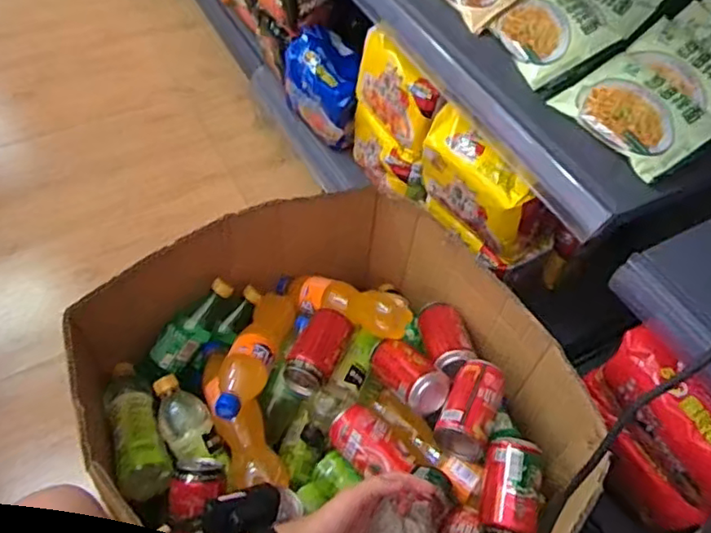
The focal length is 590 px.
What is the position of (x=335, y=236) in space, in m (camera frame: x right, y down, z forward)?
(-0.031, -0.047, 0.922)

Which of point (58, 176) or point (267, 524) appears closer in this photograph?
point (267, 524)

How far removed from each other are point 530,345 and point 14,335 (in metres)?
0.937

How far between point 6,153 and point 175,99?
42.4 cm

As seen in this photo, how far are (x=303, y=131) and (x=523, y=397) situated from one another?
734mm

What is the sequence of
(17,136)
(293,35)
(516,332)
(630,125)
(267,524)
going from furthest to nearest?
(17,136)
(293,35)
(516,332)
(630,125)
(267,524)

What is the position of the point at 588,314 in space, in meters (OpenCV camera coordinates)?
(0.392, 0.080, 0.999)

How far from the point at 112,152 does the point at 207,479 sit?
0.944 meters

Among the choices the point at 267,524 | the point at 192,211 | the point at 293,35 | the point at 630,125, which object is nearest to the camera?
the point at 267,524

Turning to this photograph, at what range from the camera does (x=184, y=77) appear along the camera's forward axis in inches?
63.19

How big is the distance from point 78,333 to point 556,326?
2.468 ft

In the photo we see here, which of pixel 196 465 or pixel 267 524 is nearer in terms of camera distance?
pixel 267 524

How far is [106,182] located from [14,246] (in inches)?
9.32

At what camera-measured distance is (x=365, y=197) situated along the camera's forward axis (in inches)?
34.70

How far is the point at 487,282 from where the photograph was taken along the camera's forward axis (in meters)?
0.789

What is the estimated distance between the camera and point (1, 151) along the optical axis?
1402 mm

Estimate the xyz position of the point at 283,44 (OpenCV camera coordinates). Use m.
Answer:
(-0.148, -0.456, 1.208)

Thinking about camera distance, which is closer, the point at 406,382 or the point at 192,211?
the point at 406,382

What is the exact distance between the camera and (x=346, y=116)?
1.138 meters

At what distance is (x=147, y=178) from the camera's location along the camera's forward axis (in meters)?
1.343

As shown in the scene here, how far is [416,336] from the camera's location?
35.05 inches

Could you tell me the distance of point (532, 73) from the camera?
30.53 inches

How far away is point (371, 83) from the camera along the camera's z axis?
1.032m
